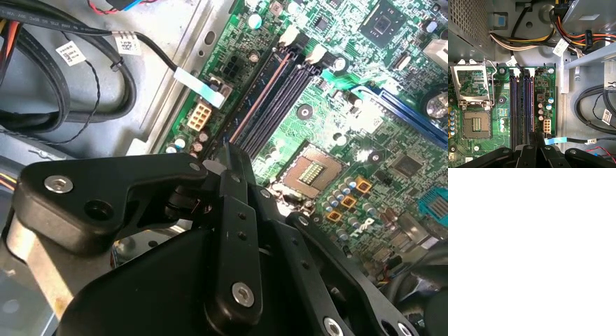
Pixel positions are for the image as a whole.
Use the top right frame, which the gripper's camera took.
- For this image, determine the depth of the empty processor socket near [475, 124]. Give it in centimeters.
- 22.0 centimeters, roughly.
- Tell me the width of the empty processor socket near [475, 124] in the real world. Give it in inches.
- 1.5 inches or so.
